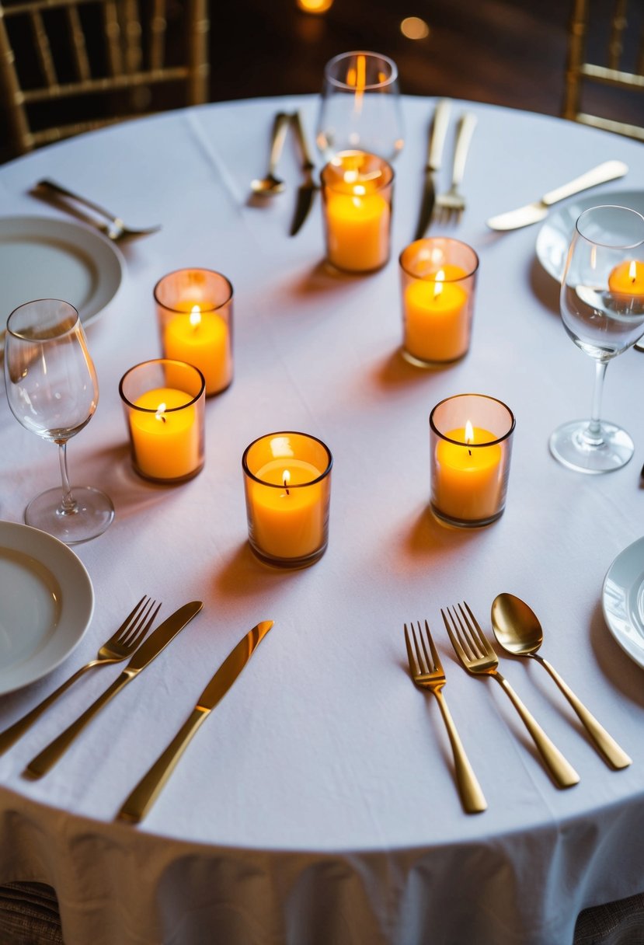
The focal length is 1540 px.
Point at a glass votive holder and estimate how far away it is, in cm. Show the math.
Location: (469, 458)
Edge pixels: (465, 528), (473, 394)
Span in pixels = √((473 - 465)² + (528 - 394)²) = 134 px
True span ≈ 10.7 cm
Depth = focal length × true span / span in pixels = 1540 × 10.7 / 134 = 123.0 cm
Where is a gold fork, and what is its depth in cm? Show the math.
Location: (489, 665)
Edge pixels: (447, 608), (572, 786)
Span in pixels = √((572 - 447)² + (786 - 608)²) = 218 px
True span ≈ 16.0 cm
Depth = focal length × true span / span in pixels = 1540 × 16.0 / 218 = 113.0 cm
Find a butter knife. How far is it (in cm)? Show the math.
Location: (189, 726)
Edge pixels: (126, 818), (266, 620)
Span in pixels = √((266 - 126)² + (818 - 620)²) = 242 px
True span ≈ 17.1 cm
Depth = focal length × true span / span in pixels = 1540 × 17.1 / 242 = 108.8 cm
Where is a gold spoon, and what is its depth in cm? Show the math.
Location: (528, 643)
Edge pixels: (496, 598), (622, 768)
Span in pixels = √((622 - 496)² + (768 - 598)²) = 212 px
True span ≈ 15.8 cm
Depth = focal length × true span / span in pixels = 1540 × 15.8 / 212 = 114.8 cm
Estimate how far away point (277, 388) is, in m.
1.389
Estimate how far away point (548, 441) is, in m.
1.328
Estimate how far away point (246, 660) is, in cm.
113.6
